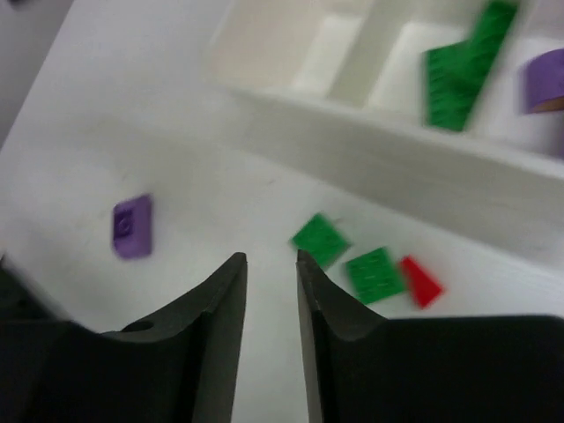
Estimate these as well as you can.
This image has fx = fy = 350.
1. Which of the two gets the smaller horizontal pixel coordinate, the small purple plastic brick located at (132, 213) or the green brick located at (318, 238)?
The small purple plastic brick
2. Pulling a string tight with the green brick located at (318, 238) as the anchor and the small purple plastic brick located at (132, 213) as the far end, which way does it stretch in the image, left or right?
Left
